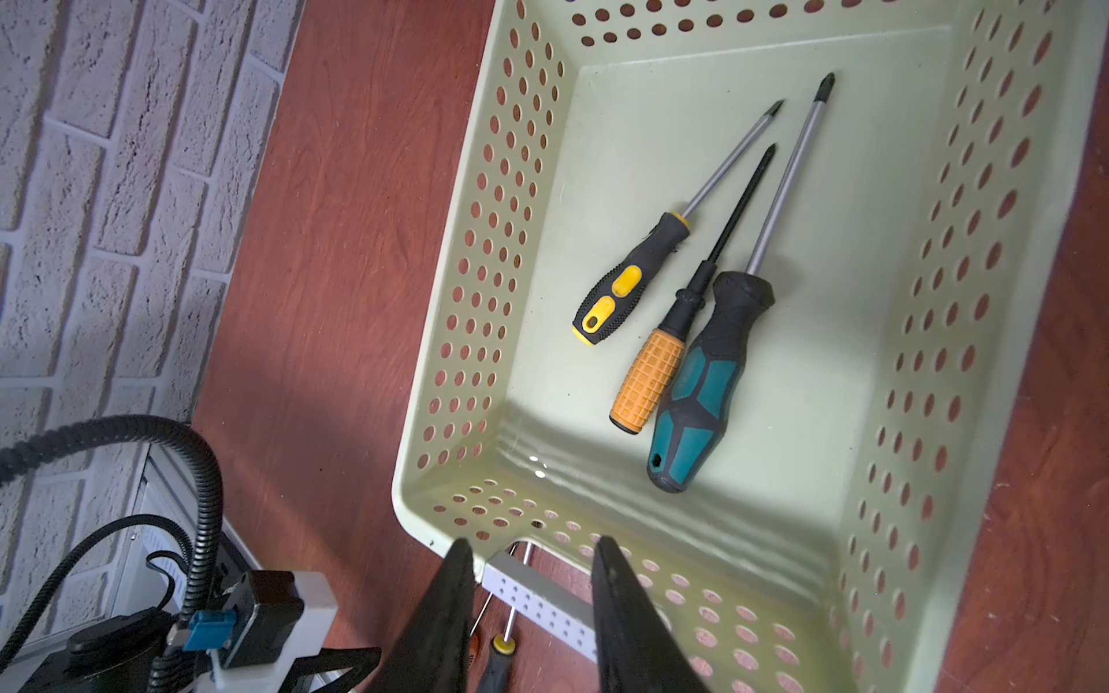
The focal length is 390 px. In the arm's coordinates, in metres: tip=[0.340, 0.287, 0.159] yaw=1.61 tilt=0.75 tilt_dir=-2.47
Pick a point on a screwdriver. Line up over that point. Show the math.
Screwdriver: at (691, 422)
Spot straight below the gripper: (646, 465)
Error right in the image ≈ 0.023 m
Error up in the image ≈ 0.022 m
Image right, in the arm's axes = (cos(yaw), sin(yaw)) = (cos(1.61), sin(1.61)) = (-0.039, 0.999)
Image up, in the arm's axes = (-sin(yaw), cos(yaw)) = (-0.999, -0.039)
Move = error right × image right + error up × image up = 0.023 × (-0.039, 0.999) + 0.022 × (-0.999, -0.039) = (-0.023, 0.022) m
Target = tip + move = (0.340, 0.287) + (-0.023, 0.022) = (0.317, 0.309) m
Distance to move = √((-0.023)² + 0.022²) = 0.032 m
Lined up to begin with (within 0.02 m)? 0.032 ≥ 0.02, so no
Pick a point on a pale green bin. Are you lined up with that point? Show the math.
Pale green bin: at (799, 566)
Spot straight below the gripper: (646, 465)
Error right in the image ≈ 0.065 m
Error up in the image ≈ -0.042 m
Image right, in the arm's axes = (cos(yaw), sin(yaw)) = (cos(1.61), sin(1.61)) = (-0.039, 0.999)
Image up, in the arm's axes = (-sin(yaw), cos(yaw)) = (-0.999, -0.039)
Move = error right × image right + error up × image up = 0.065 × (-0.039, 0.999) + (-0.042) × (-0.999, -0.039) = (0.039, 0.067) m
Target = tip + move = (0.340, 0.287) + (0.039, 0.067) = (0.379, 0.354) m
Distance to move = √(0.039² + 0.067²) = 0.078 m
Lined up (within 0.02 m)? 0.078 ≥ 0.02, so no
